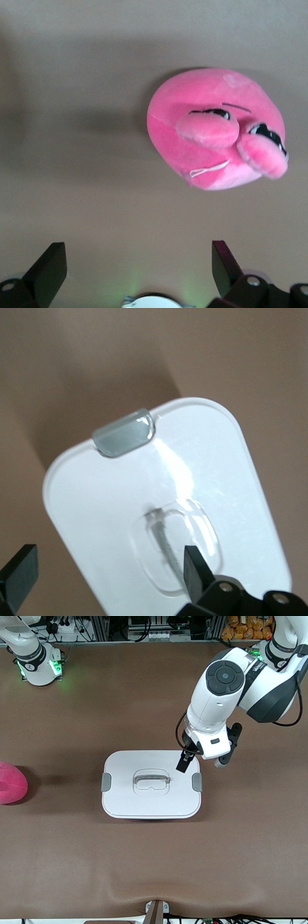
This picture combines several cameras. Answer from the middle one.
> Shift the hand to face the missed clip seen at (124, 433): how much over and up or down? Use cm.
Right by 0.8 centimeters, up by 8.6 centimeters
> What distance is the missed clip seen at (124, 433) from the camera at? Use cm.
25.6 centimeters
